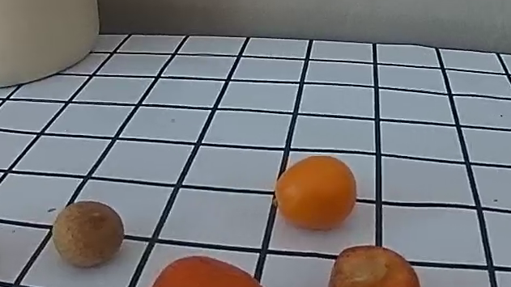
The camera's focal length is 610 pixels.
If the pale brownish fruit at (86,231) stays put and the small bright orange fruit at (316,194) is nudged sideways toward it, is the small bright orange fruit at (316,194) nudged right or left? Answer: Left
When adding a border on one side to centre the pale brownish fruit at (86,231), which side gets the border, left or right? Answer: Left
